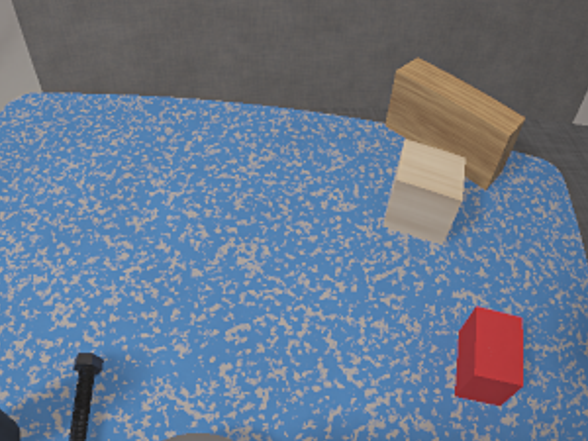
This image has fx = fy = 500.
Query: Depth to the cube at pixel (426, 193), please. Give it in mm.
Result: Roughly 256 millimetres.
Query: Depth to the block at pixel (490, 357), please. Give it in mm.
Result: Roughly 207 millimetres.
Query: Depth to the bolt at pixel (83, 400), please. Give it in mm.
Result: Roughly 190 millimetres.
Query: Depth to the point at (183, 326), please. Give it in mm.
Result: Roughly 231 millimetres.
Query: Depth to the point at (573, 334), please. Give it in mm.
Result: Roughly 248 millimetres.
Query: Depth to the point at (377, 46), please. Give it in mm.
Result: Roughly 596 millimetres.
